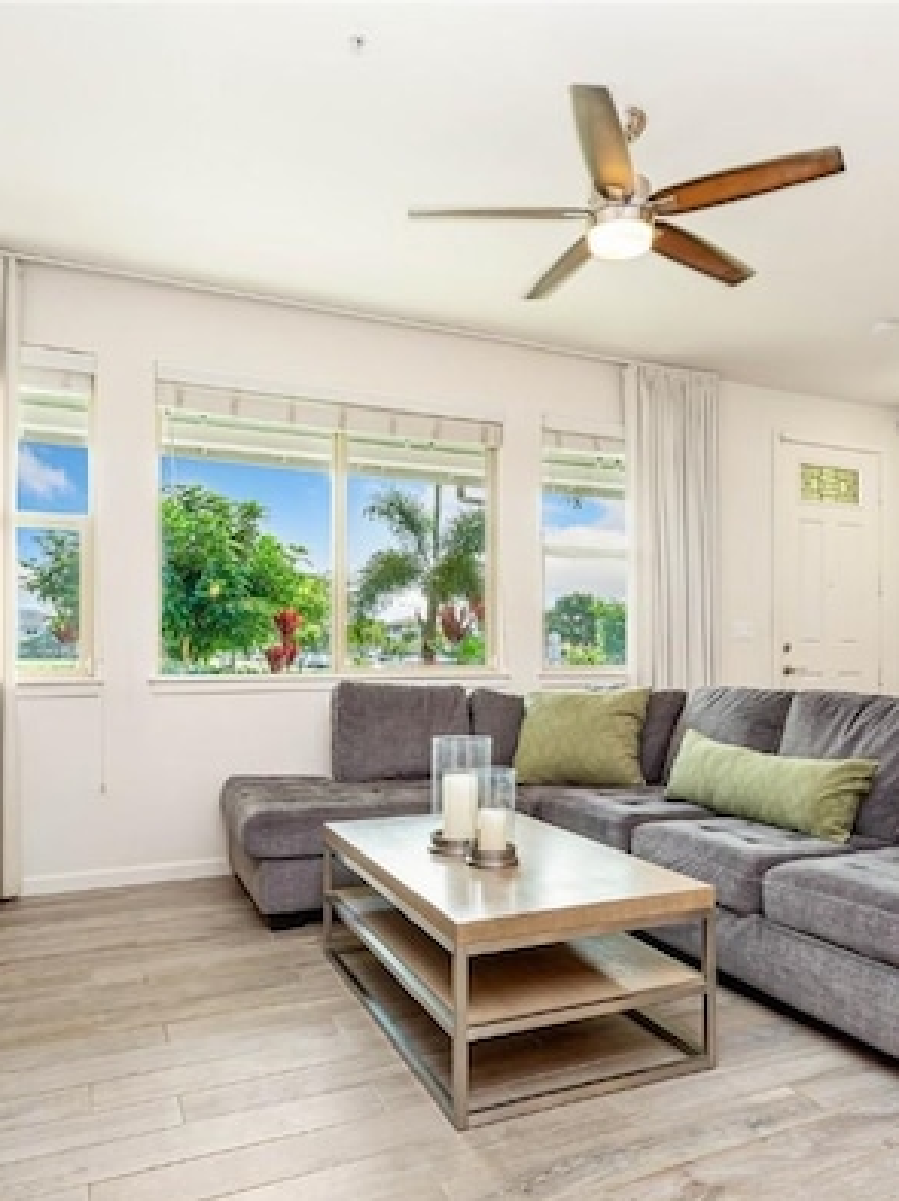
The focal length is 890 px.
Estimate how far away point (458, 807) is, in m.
2.58
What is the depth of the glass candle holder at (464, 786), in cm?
258.8
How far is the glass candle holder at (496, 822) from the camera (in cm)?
243.8
